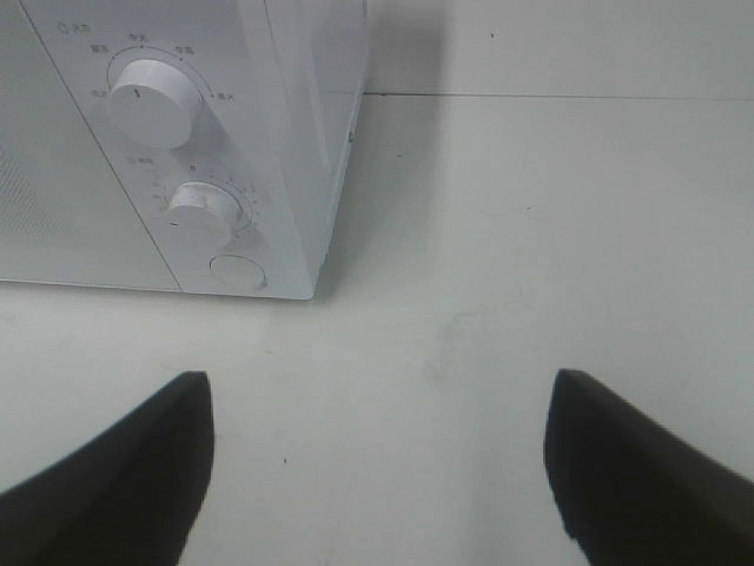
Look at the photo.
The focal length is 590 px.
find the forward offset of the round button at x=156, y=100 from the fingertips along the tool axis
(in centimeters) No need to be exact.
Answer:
16 cm
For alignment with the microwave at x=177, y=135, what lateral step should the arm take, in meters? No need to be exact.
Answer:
left 0.09 m
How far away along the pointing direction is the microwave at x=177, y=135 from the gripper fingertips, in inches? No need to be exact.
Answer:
7 in
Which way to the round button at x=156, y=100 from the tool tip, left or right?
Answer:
left
